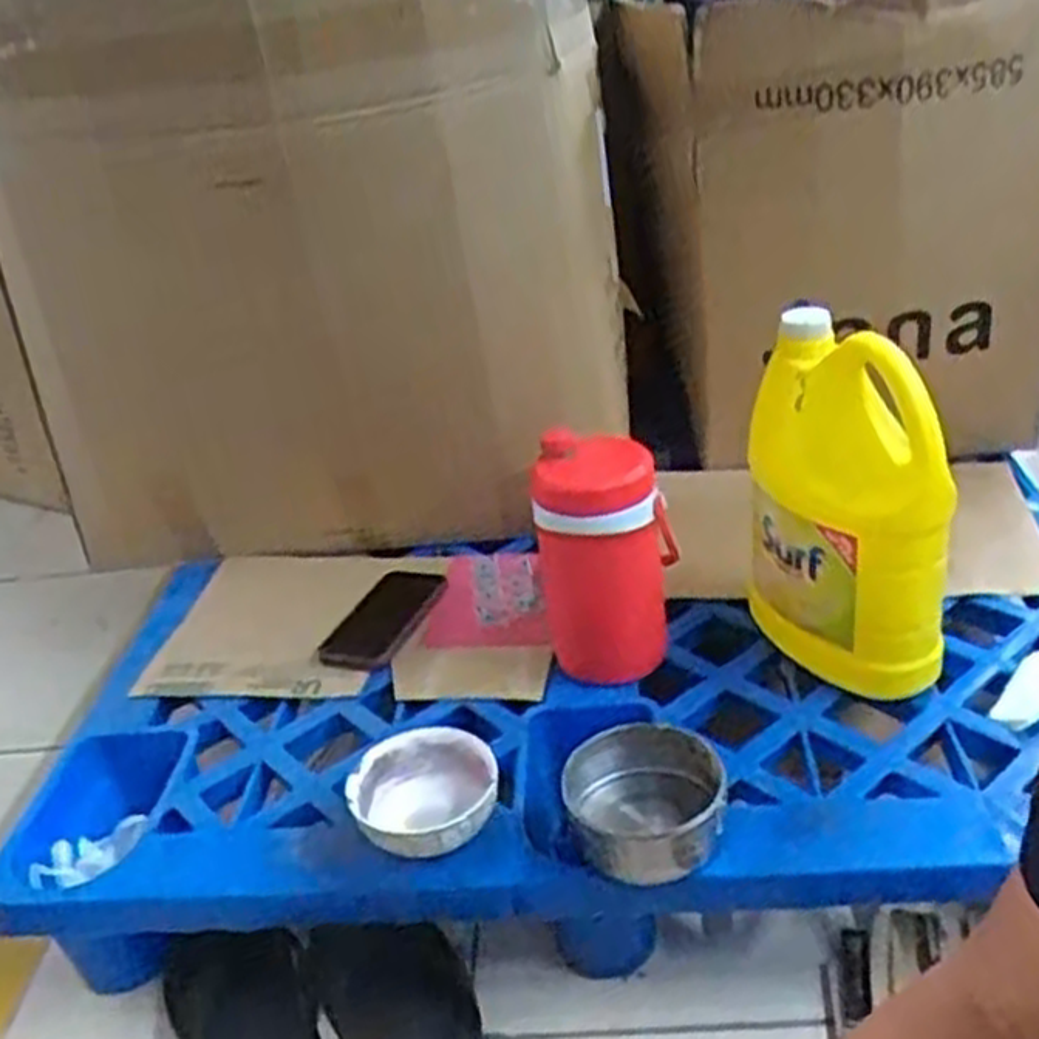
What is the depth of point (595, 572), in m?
0.949
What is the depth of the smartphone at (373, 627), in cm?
115.8
